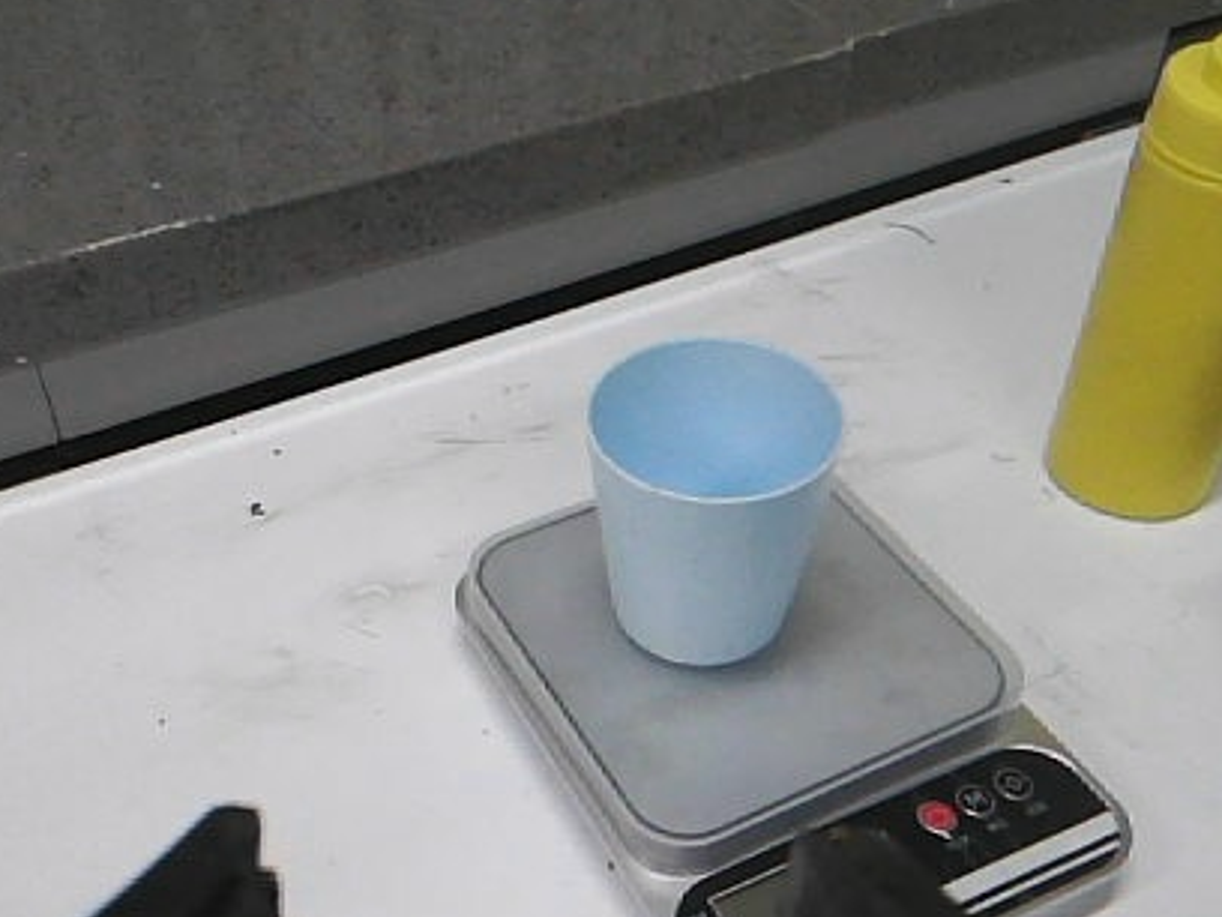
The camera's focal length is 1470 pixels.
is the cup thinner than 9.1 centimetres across Yes
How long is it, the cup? 10 centimetres
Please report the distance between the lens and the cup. 46 centimetres
